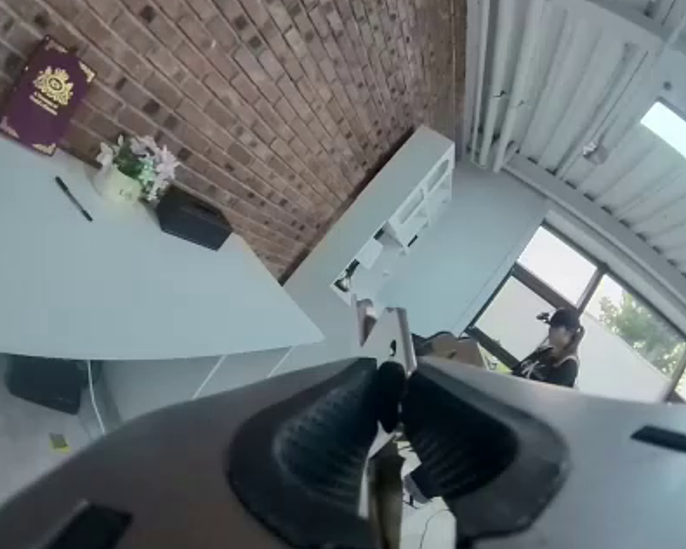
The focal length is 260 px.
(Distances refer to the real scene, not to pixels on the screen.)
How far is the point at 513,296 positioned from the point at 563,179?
4.633 feet

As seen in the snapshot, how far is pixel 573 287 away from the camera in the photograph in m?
2.318

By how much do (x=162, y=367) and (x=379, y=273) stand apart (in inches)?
72.76

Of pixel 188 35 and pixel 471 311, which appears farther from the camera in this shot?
pixel 471 311

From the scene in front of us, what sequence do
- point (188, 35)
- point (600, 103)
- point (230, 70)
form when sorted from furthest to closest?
point (600, 103)
point (230, 70)
point (188, 35)

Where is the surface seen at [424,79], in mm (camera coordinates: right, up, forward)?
(463, 1165, 1234)

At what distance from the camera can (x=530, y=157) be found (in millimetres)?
2185

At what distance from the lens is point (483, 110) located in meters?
1.708

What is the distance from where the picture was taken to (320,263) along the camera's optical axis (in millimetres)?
1593

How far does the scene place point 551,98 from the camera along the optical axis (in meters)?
1.370

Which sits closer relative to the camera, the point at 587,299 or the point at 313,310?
the point at 313,310

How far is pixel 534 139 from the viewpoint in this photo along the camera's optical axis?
191.9 cm

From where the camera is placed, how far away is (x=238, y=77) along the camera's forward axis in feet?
2.216

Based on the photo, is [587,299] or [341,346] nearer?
[341,346]

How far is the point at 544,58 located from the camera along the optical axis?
1106 millimetres

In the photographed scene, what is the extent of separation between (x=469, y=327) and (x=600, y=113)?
239.6 centimetres

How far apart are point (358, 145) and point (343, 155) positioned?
11.5 cm

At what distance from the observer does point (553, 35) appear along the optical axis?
0.906m

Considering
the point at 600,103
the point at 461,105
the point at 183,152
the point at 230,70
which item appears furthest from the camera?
the point at 461,105

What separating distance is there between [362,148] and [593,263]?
2.973m

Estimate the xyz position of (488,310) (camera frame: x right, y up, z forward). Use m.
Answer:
(1.586, -0.441, 2.631)

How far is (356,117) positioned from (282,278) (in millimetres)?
1094

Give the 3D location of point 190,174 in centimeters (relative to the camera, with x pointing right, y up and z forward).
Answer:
(-54.4, 32.6, 82.4)
